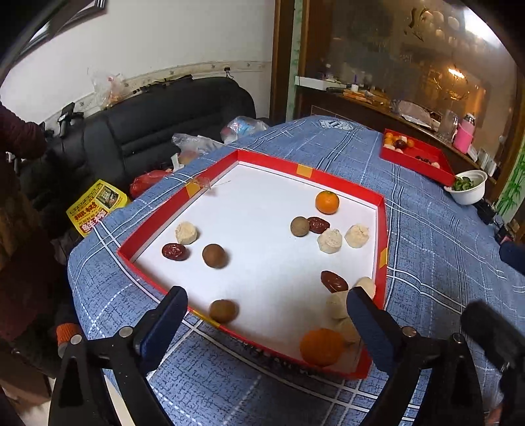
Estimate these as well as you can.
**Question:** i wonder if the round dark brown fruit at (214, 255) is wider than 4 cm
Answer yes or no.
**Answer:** No

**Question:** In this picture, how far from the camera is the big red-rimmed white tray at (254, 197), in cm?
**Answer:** 28.5 cm

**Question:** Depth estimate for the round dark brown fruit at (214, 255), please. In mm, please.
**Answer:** 192 mm

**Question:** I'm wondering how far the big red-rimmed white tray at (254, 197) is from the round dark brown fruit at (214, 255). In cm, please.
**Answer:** 12.3 cm

